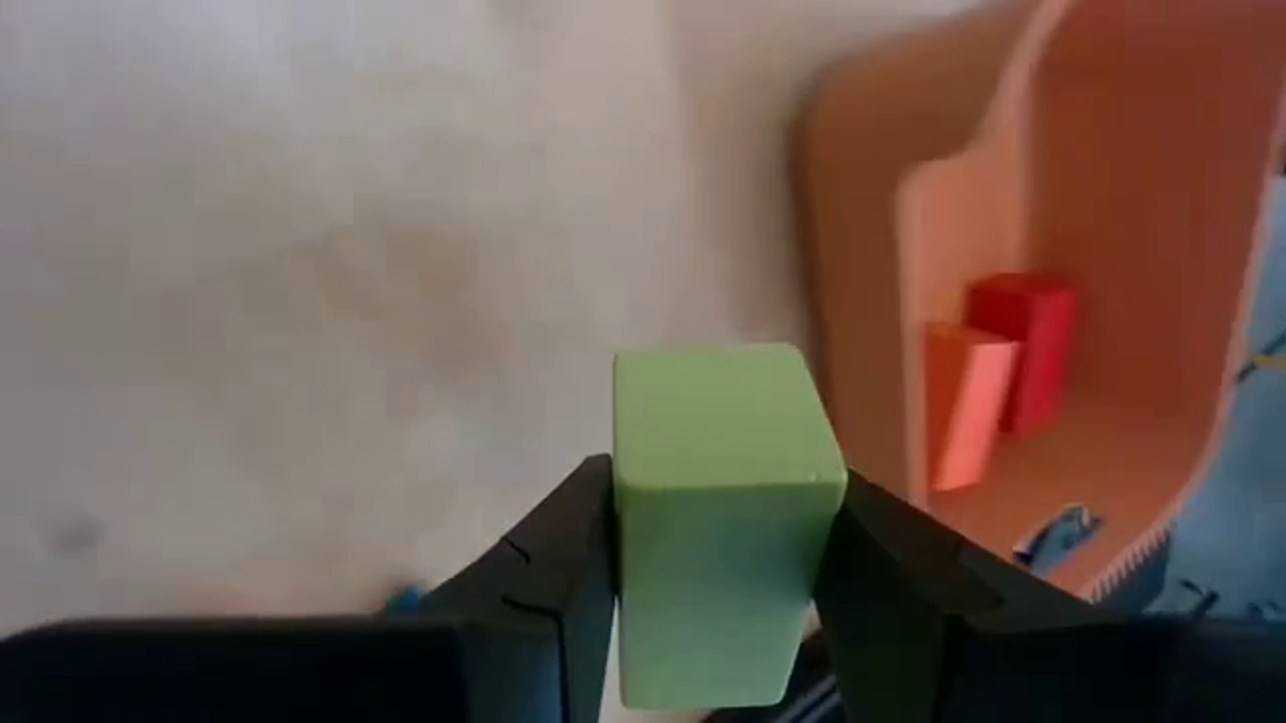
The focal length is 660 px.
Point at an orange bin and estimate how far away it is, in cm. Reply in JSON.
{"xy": [1124, 302], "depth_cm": 26.1}
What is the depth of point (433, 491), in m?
0.180
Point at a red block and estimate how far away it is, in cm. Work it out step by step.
Pixel: (1029, 342)
Edge pixels: (1020, 274), (1020, 432)
Apparent size = 432 − 274 = 158 px
Actual size ≈ 6.9 cm
Depth = focal length × actual size ÷ apparent size = 660 × 6.9 ÷ 158 = 28.8 cm
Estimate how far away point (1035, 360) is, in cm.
27.0
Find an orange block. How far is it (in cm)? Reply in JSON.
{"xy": [969, 402], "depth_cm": 24.6}
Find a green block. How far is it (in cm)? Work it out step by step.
Pixel: (722, 509)
Edge pixels: (620, 530), (833, 522)
Apparent size = √((833 − 620)² + (530 − 522)²) = 213 px
Actual size ≈ 2.8 cm
Depth = focal length × actual size ÷ apparent size = 660 × 2.8 ÷ 213 = 8.7 cm
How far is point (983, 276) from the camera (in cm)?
27.6
